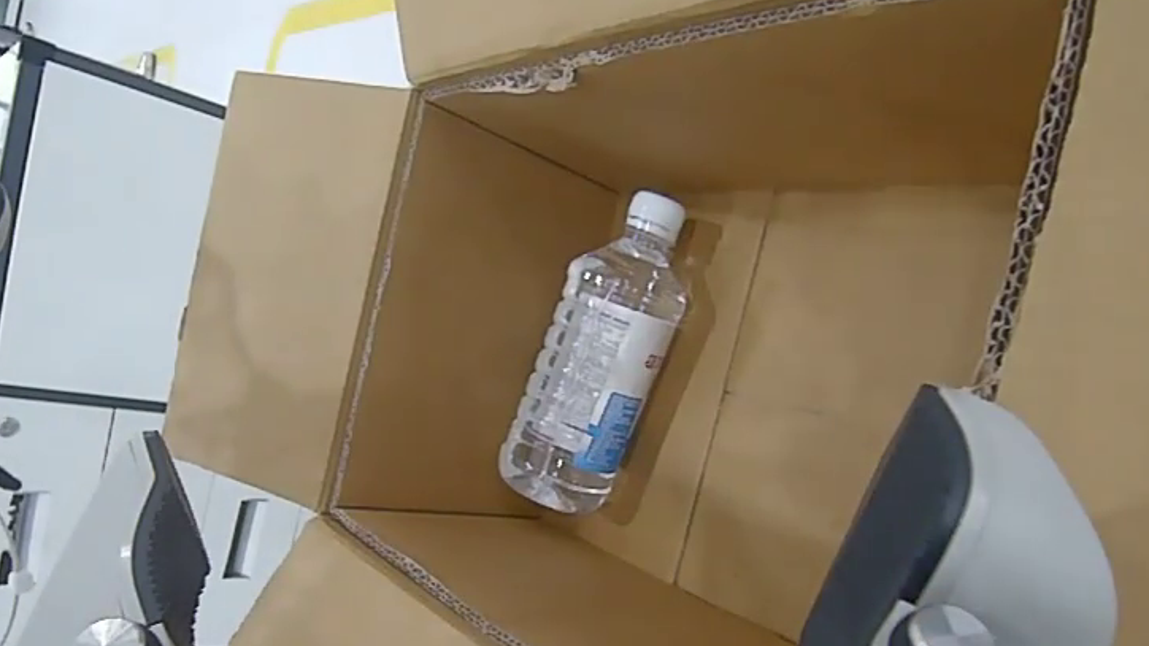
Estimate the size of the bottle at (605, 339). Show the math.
Actual size ≈ 18.0 cm
Opposite edges: (538, 502), (665, 197)
Size in pixels = √((665 - 538)² + (502 - 197)²) = 330 px
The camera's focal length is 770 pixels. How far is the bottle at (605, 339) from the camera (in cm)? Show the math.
Depth = focal length × actual size / size in pixels = 770 × 18.0 / 330 = 42.0 cm
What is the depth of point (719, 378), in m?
0.422
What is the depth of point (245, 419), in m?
0.435
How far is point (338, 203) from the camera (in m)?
0.415
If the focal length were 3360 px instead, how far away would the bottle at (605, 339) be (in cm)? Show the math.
Depth = focal length × actual size / size in pixels = 3360 × 18.0 / 330 = 183.3 cm
